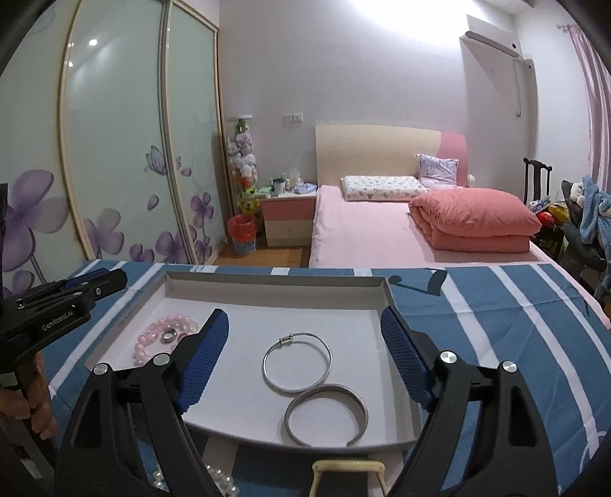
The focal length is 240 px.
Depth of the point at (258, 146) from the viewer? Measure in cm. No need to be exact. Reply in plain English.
Estimated at 202 centimeters.
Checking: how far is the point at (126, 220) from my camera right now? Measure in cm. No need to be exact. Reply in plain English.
That's 97 centimeters.
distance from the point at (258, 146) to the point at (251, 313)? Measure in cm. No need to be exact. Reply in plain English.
Estimated: 205 centimeters.
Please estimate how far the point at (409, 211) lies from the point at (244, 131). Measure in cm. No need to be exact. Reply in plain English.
148 centimeters or so.
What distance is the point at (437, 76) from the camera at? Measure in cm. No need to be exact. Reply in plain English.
It's 153 centimeters away.
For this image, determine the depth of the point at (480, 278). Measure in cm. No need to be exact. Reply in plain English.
31 centimeters or so.
